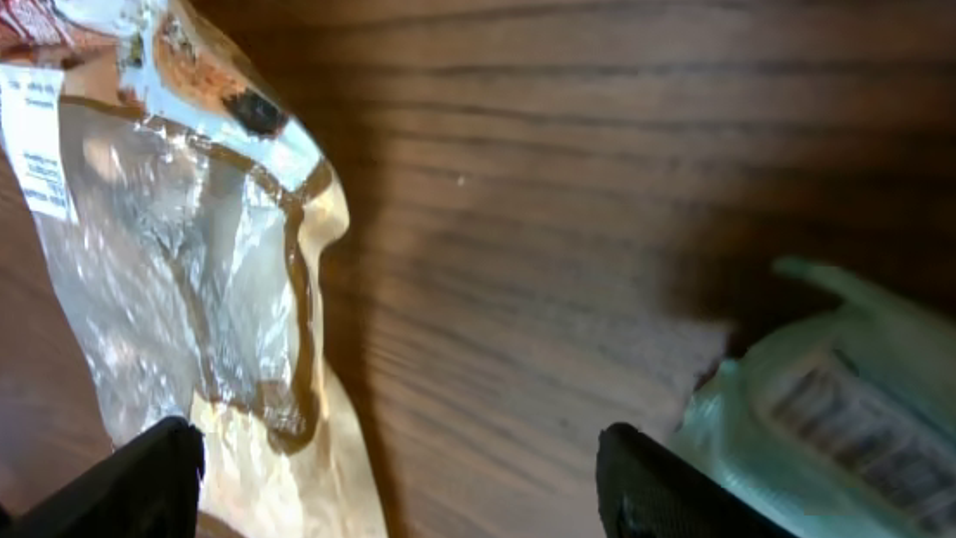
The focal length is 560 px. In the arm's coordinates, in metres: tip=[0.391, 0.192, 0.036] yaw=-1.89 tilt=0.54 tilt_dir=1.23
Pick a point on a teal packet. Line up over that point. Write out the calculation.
Teal packet: pixel (825, 429)
Where the gripper would land: (512, 326)
Offset right in the image ≈ 0.057 m
Offset up in the image ≈ 0.012 m (measured in the arm's xy plane; from this camera angle, the point appears below the landing spot)
Image right, in the arm's axes = (cos(yaw), sin(yaw)) = (cos(-1.89), sin(-1.89)) = (-0.314, -0.949)
Image up, in the arm's axes = (-sin(yaw), cos(yaw)) = (0.949, -0.314)
Move = offset right * image right + offset up * image up = 0.057 * (-0.314, -0.949) + 0.012 * (0.949, -0.314) = (-0.007, -0.058) m
Target = tip + move = (0.391, 0.192) + (-0.007, -0.058) = (0.384, 0.134) m
Length of the move = sqrt((-0.007)^2 + (-0.058)^2) = 0.058 m
Lined up before moving (within 0.02 m)? 0.058 >= 0.02, so no
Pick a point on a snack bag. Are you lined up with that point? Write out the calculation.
Snack bag: pixel (177, 177)
Where the gripper would land: (512, 326)
Offset right in the image ≈ -0.077 m
Offset up in the image ≈ 0.030 m
Image right, in the arm's axes = (cos(yaw), sin(yaw)) = (cos(-1.89), sin(-1.89)) = (-0.314, -0.949)
Image up, in the arm's axes = (-sin(yaw), cos(yaw)) = (0.949, -0.314)
Move = offset right * image right + offset up * image up = -0.077 * (-0.314, -0.949) + 0.030 * (0.949, -0.314) = (0.053, 0.064) m
Target = tip + move = (0.391, 0.192) + (0.053, 0.064) = (0.444, 0.256) m
Length of the move = sqrt(0.053^2 + 0.064^2) = 0.083 m
Lined up (within 0.02 m)? 0.083 >= 0.02, so no
